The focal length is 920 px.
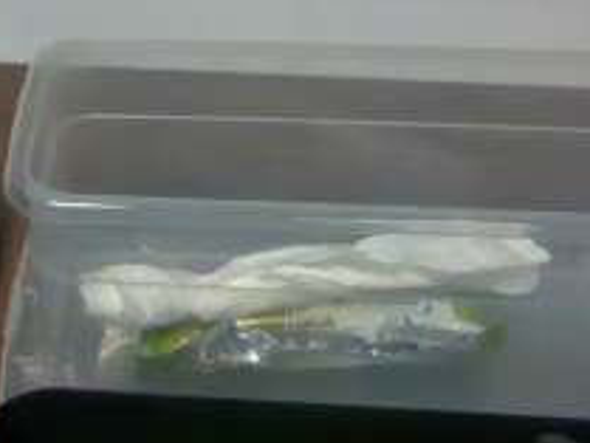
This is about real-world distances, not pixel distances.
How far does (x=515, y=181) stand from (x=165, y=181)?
0.147m

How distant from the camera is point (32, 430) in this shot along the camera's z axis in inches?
11.14

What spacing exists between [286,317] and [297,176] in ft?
0.309

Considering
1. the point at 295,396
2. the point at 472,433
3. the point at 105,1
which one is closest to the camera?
the point at 472,433

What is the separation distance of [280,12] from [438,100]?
8.47 inches

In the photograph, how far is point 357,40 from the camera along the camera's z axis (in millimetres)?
610

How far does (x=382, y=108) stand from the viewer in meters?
0.403

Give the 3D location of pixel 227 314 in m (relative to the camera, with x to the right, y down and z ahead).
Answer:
(-0.025, 0.033, 0.332)

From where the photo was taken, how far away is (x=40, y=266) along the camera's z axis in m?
0.288

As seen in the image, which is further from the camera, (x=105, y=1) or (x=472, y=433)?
(x=105, y=1)

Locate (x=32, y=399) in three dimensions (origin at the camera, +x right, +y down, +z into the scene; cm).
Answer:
(-8.1, 5.6, 27.8)

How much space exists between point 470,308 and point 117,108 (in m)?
0.163

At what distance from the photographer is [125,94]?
1.250 feet

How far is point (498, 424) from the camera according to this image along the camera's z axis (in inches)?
12.11

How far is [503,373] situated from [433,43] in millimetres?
328

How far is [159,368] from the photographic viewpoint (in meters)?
0.334

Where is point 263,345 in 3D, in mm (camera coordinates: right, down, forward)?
(-12, 44, 337)

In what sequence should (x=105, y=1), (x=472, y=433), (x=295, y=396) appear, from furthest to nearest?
(x=105, y=1) → (x=295, y=396) → (x=472, y=433)

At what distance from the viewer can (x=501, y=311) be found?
31.4 centimetres

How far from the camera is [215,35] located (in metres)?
0.594

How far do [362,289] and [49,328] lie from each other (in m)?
0.113

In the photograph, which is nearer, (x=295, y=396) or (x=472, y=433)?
(x=472, y=433)
